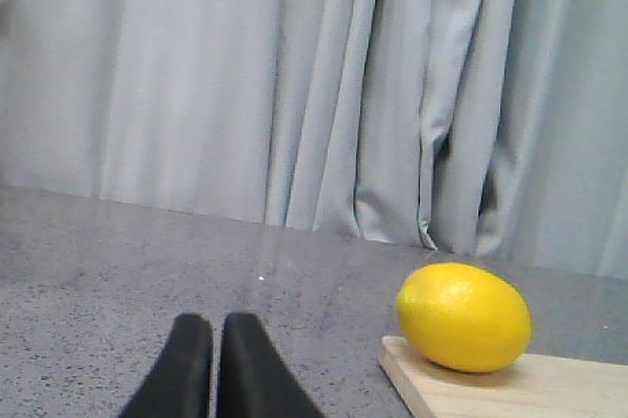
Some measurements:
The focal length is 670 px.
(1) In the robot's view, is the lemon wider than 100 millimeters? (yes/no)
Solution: no
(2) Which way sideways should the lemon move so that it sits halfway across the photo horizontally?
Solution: left
